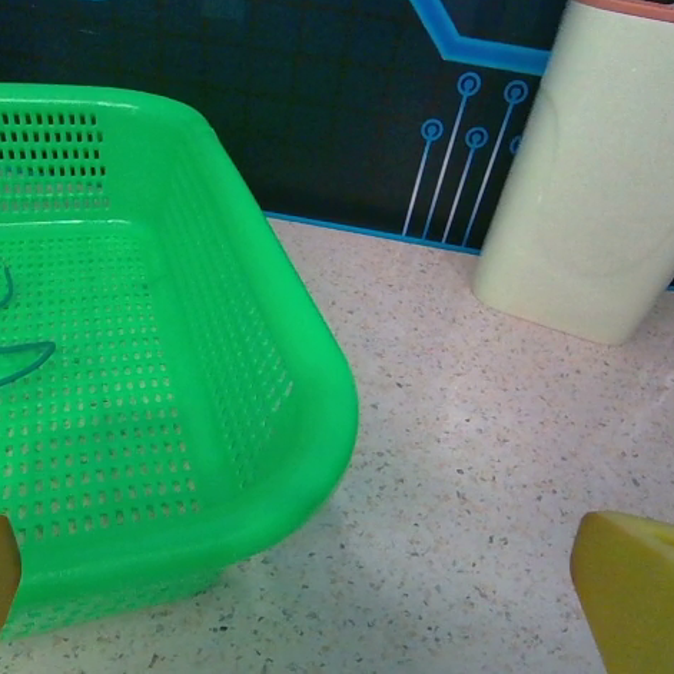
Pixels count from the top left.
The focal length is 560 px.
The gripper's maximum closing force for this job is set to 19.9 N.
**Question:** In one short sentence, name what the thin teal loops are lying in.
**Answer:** The thin teal loops are lying in the green basket.

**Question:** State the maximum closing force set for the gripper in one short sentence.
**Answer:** The maximum closing force is set to 19.9 N.

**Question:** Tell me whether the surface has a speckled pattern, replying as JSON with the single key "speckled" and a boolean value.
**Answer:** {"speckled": true}

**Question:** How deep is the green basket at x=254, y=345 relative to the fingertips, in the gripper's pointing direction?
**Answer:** 14.4 centimeters or so.

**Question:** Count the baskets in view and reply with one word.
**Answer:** One

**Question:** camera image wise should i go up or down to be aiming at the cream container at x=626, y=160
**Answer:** Should be up.

